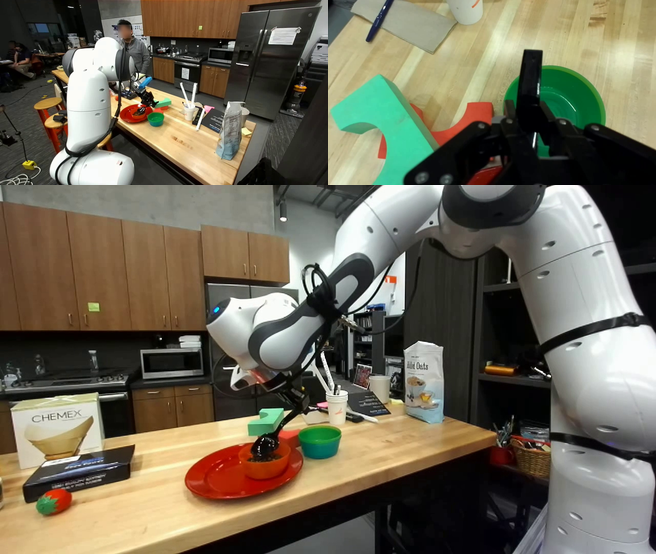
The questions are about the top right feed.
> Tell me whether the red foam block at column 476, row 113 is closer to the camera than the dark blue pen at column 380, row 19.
yes
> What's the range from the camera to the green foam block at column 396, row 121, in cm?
It's about 22.4 cm away.
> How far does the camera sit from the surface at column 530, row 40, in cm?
About 33.7 cm.
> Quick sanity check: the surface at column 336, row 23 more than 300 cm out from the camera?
no
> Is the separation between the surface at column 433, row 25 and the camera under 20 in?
yes
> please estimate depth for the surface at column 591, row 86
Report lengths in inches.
It's about 9.3 in away.
